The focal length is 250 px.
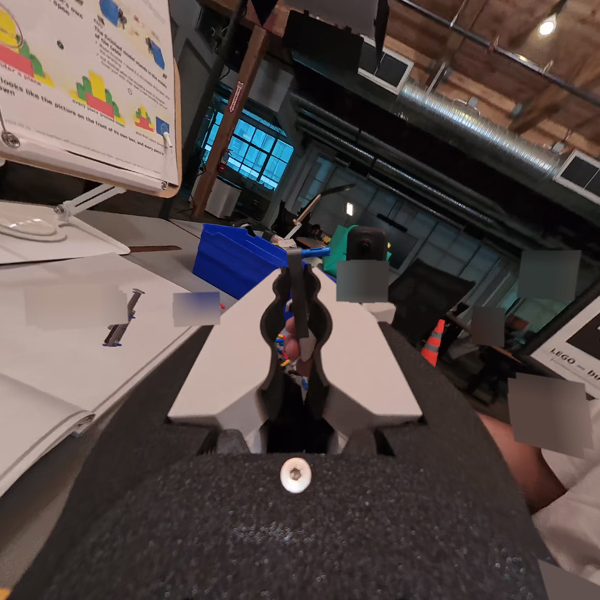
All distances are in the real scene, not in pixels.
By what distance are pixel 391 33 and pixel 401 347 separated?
4.84 meters

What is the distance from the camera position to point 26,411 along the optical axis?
0.15 m

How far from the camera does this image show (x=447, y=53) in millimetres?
2693

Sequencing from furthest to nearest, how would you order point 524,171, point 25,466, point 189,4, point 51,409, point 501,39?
point 189,4 > point 524,171 > point 501,39 > point 51,409 > point 25,466

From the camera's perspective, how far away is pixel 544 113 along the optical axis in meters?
2.77

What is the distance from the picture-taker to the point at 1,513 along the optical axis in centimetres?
12.8

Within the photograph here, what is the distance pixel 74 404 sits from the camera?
18.5cm

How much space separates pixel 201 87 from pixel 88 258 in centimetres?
620.4

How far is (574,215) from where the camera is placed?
152.19 inches

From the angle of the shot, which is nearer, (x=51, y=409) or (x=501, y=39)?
(x=51, y=409)

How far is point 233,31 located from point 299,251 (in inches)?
32.04

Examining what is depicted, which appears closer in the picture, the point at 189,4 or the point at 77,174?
the point at 77,174

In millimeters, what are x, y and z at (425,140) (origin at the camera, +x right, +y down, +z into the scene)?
(2121, -2696, 4246)

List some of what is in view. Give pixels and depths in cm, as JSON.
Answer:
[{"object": "open instruction booklet", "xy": [81, 341], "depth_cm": 23.5}, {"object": "blue bin", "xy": [233, 256], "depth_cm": 47.4}, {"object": "blue pin", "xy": [315, 251], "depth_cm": 13.8}, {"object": "dark grey Lego beam", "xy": [299, 298], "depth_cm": 14.1}]

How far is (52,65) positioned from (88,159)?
8.3 centimetres

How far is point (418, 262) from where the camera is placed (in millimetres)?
1498

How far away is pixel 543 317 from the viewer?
466.9 centimetres

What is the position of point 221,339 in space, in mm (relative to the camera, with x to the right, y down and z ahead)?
(-27, 14, 87)
